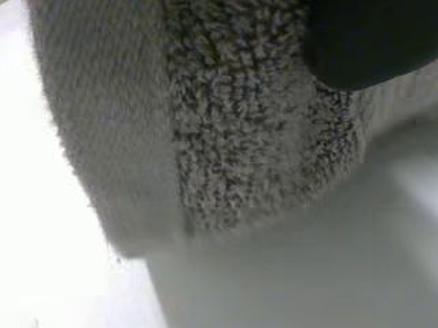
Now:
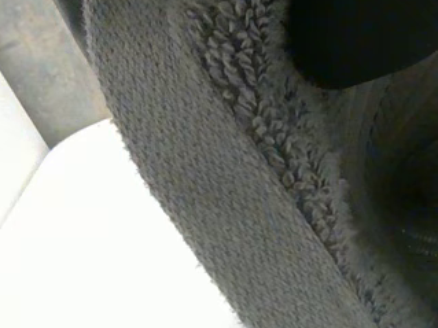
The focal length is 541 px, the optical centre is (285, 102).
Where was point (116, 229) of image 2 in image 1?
out of view
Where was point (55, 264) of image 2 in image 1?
out of view
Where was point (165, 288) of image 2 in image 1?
out of view
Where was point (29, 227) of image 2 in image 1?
out of view
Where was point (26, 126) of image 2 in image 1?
out of view
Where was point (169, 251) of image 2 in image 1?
out of view
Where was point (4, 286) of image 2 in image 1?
out of view
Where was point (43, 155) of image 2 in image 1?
out of view
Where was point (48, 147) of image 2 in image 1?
out of view
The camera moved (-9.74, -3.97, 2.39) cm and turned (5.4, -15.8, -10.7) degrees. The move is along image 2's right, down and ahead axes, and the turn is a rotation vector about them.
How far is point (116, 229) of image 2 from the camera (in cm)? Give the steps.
Same point in image 1: out of view, so can't triangulate
Depth by eye ≈ 45.5 cm
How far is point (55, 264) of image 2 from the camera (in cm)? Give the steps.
Same point in image 1: out of view, so can't triangulate
Depth by eye ≈ 44.0 cm
